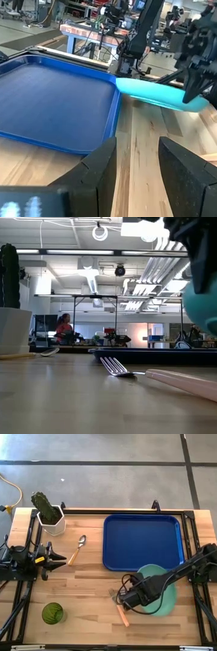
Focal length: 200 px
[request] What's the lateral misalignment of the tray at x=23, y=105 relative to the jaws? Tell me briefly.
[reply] From here, 23.3 centimeters to the left.
